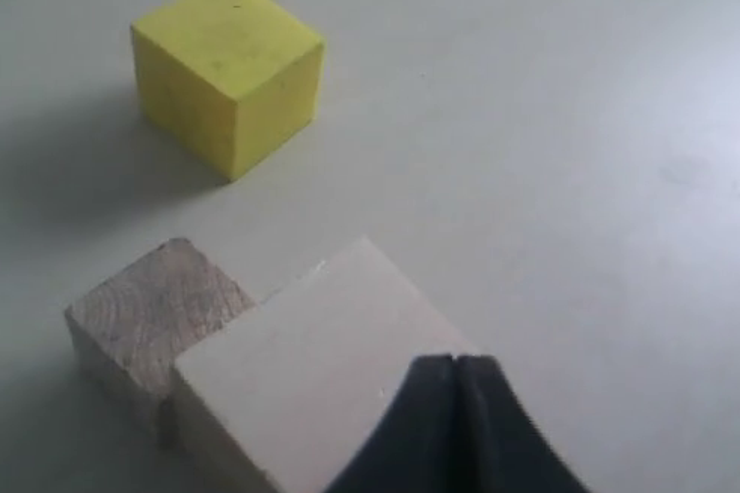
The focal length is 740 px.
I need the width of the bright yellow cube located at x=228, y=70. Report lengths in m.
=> ~0.087 metres.
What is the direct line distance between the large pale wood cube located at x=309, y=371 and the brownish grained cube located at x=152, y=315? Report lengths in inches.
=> ~2.5 inches.
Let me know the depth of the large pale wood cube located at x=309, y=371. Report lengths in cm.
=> ~23.6 centimetres.
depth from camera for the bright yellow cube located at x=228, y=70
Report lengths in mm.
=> ~314 millimetres.
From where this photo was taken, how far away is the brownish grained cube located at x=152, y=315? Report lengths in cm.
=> ~25.9 centimetres.
